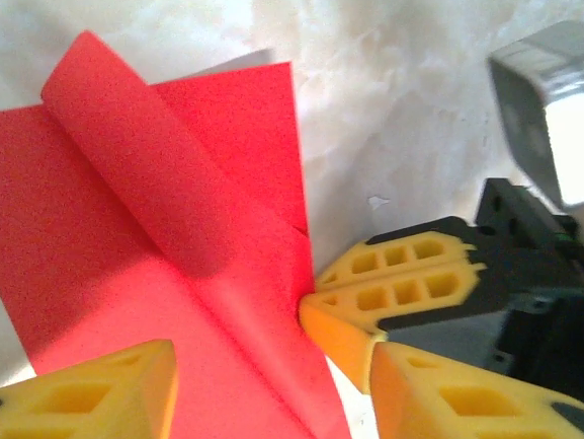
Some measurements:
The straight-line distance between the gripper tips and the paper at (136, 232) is 5.1 centimetres.
